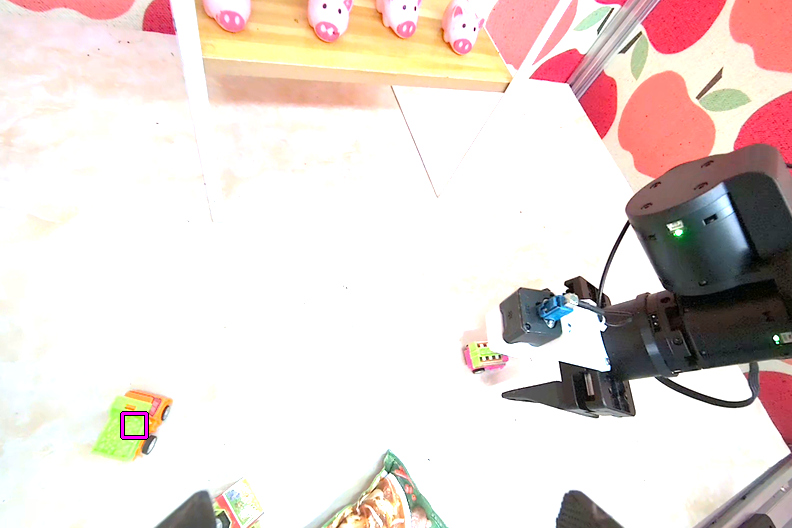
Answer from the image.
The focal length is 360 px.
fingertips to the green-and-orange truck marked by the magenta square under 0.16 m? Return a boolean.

False

